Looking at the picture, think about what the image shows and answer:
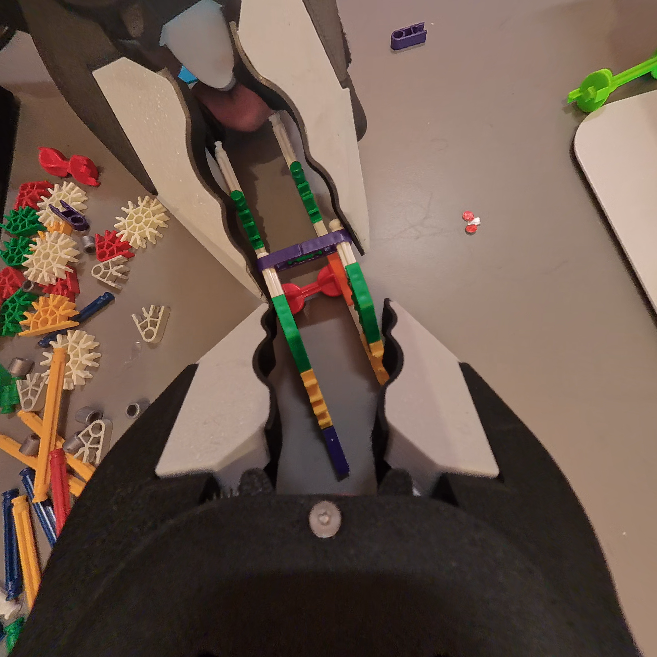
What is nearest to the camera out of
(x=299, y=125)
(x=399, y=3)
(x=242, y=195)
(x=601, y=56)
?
(x=299, y=125)

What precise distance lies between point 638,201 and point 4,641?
41.1 centimetres

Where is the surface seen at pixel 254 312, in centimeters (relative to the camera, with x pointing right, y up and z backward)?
(-3.1, 0.7, -11.8)

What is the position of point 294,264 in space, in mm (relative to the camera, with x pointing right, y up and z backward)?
(-17, 32, -137)

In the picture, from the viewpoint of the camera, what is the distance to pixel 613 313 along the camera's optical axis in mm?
140

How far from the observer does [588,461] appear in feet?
0.42

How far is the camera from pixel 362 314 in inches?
4.86

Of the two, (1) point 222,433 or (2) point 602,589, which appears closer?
(2) point 602,589

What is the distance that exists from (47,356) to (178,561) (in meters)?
0.21

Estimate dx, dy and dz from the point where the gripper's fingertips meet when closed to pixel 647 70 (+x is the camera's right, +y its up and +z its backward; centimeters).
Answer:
(17.8, 12.9, -0.2)

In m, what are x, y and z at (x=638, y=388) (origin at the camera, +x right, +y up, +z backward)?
(0.147, -0.028, -0.131)

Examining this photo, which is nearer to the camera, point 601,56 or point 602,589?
point 602,589

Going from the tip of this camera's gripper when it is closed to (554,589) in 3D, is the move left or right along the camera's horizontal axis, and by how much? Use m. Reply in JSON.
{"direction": "right", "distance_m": 0.036}

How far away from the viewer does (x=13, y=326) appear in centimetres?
18.8

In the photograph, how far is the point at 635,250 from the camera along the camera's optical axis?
14.1 centimetres

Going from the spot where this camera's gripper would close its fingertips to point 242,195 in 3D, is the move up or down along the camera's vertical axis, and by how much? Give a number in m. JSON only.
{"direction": "up", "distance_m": 0.054}

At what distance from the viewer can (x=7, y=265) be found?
205 mm

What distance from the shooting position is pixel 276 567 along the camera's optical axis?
0.143ft

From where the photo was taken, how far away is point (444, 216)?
6.49 inches

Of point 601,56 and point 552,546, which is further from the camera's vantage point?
point 601,56

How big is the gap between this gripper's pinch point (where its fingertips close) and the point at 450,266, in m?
0.07

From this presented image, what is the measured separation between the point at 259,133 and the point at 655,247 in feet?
0.80

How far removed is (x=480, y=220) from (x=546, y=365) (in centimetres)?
8.7

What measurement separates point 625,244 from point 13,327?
372 mm

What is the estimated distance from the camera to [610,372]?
134mm

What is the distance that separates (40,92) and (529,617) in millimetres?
430

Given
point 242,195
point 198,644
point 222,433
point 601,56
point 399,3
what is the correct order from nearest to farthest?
1. point 198,644
2. point 222,433
3. point 242,195
4. point 601,56
5. point 399,3
